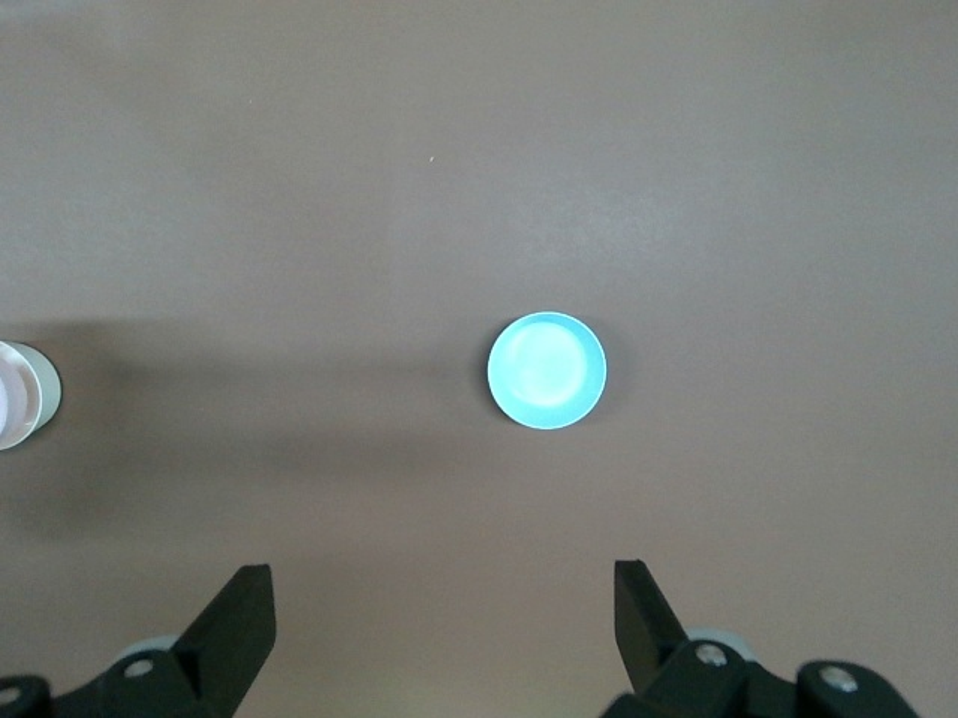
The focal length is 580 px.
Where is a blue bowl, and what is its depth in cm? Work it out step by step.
Location: (545, 371)
Edges: (487, 370), (606, 370)
Size in the image = 606 - 487 = 119 px
True size ≈ 12.4 cm
Depth = focal length × true size / size in the image = 580 × 12.4 / 119 = 60.4 cm
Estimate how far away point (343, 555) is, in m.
0.67
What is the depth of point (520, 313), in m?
0.62
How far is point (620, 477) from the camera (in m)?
0.64
